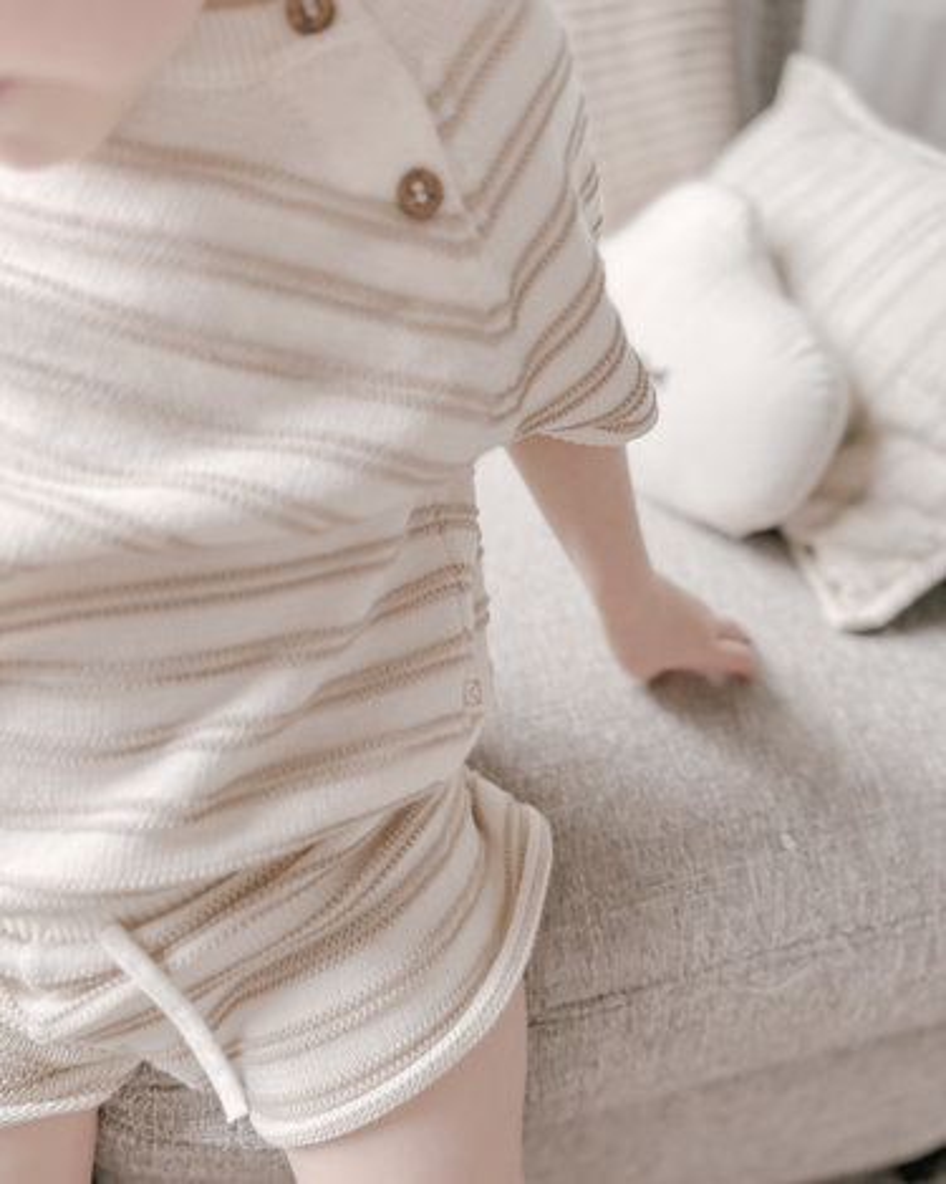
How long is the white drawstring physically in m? 0.106
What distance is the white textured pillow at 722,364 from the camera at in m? 1.003
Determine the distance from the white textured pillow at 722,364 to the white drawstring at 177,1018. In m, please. 0.548
